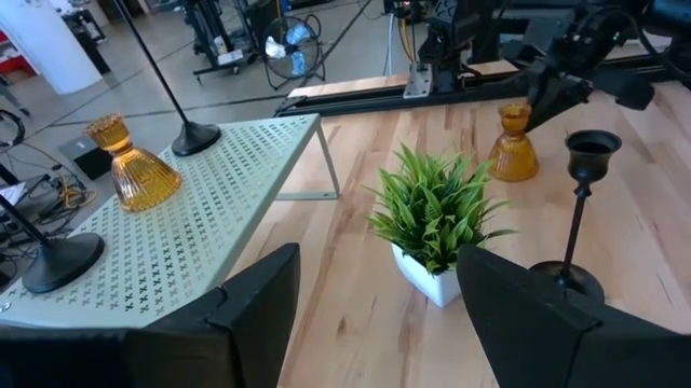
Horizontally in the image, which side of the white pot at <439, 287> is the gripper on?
left
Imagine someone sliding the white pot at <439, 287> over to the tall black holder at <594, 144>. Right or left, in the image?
right
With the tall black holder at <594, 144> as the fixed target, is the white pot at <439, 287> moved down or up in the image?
up
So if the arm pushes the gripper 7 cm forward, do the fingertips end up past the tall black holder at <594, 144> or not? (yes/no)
No
